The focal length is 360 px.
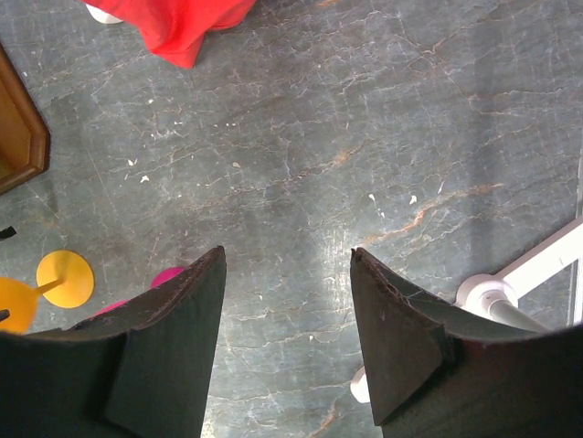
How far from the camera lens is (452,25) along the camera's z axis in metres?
0.384

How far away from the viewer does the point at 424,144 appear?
40.2 cm

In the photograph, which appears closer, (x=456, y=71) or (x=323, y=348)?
(x=456, y=71)

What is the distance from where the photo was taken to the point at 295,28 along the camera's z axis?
392mm

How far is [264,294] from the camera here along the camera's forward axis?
43.4 cm

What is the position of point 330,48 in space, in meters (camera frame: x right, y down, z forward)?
(0.043, -0.188, 0.393)

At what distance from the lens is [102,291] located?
0.445 metres

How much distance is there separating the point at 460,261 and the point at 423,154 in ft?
0.436

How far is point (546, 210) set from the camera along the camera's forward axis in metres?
0.405

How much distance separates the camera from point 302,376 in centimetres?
44.6

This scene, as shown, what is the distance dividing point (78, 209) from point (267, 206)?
233mm

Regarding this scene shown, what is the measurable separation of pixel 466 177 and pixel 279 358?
1.021ft

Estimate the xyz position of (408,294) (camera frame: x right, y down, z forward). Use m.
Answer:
(0.031, 0.020, 0.095)

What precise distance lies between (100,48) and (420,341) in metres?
0.469

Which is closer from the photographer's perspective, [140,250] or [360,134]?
[360,134]

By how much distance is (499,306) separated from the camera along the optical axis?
0.367m

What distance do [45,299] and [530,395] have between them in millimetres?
539

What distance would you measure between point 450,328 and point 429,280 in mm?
378

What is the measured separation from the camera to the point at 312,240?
42.3cm

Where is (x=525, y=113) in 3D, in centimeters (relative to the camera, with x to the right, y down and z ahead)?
(26.0, -11.7, 39.2)

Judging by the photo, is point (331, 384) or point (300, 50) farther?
point (331, 384)
